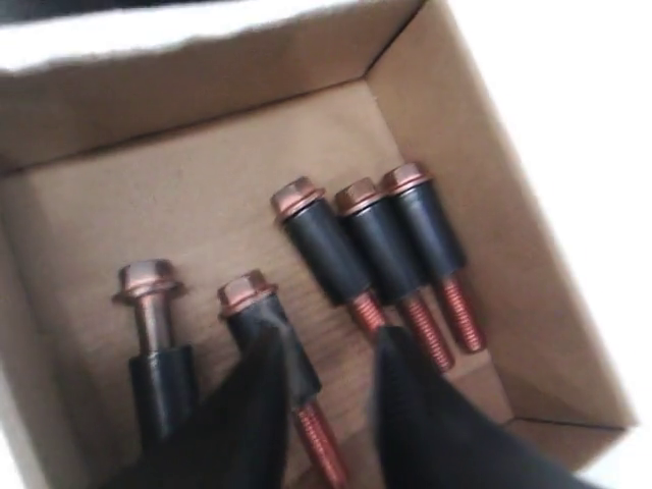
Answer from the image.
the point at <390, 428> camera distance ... 0.095 meters.
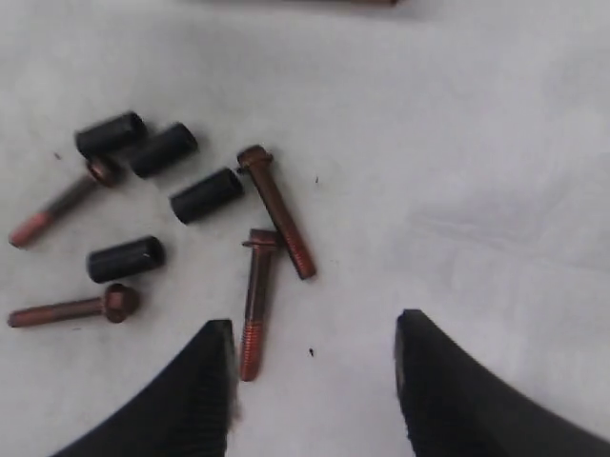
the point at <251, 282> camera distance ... 0.313 meters.
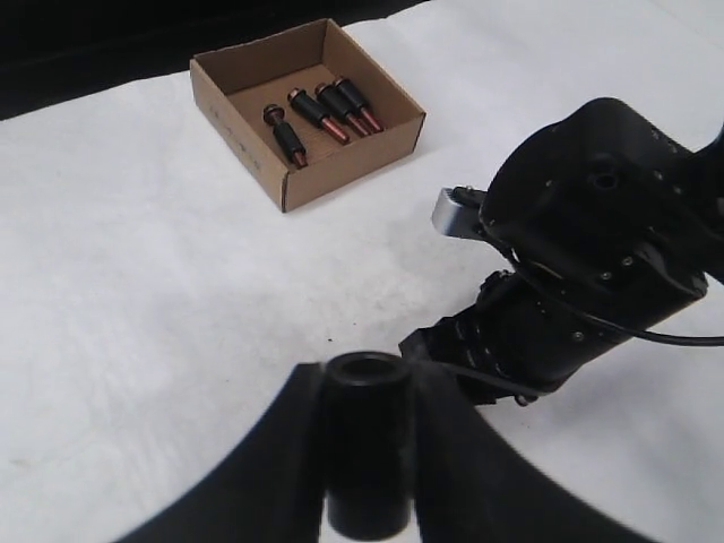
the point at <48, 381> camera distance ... 0.364 meters.
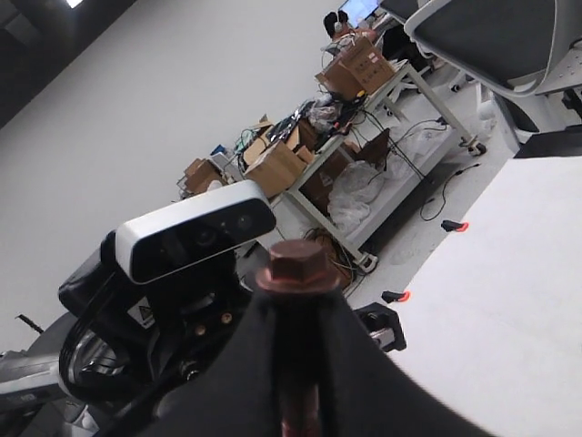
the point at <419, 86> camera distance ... 2.363 meters.
